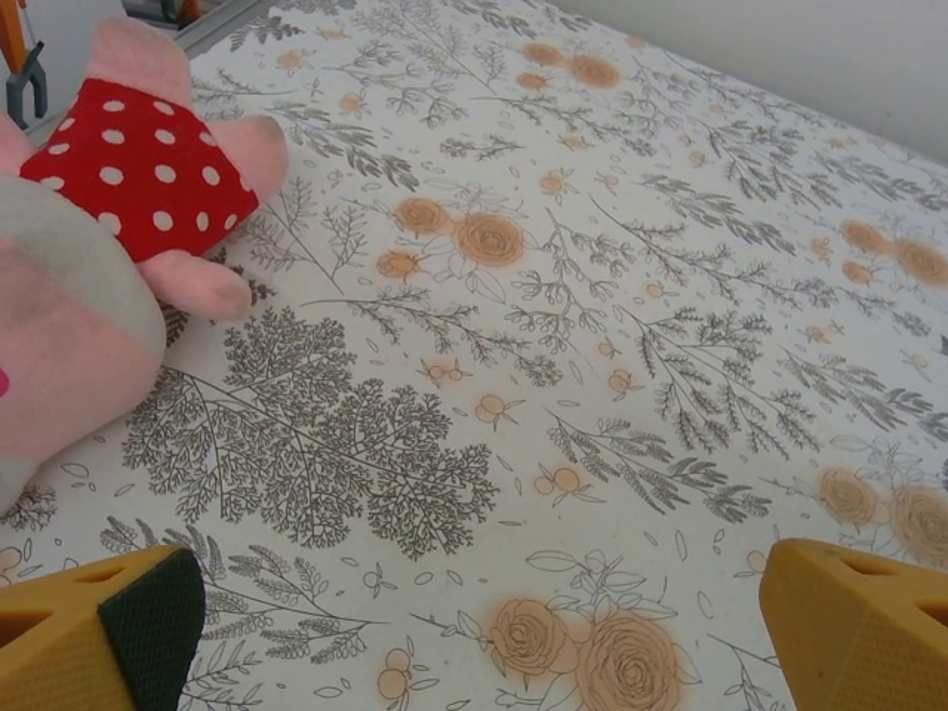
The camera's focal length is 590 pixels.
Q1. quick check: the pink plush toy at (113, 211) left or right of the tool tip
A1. Left.

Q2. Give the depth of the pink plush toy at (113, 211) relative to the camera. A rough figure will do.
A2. 0.22 meters.

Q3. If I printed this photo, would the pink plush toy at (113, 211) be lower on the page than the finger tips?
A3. No.

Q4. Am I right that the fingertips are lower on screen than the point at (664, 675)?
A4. No.

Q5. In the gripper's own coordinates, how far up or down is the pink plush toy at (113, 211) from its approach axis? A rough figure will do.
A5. Up 0.03 meters.

